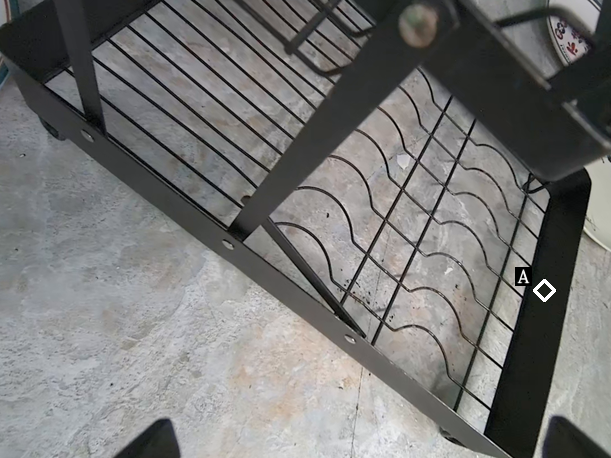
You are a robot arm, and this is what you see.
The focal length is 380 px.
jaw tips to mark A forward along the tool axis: 0.224 metres
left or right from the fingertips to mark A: Right
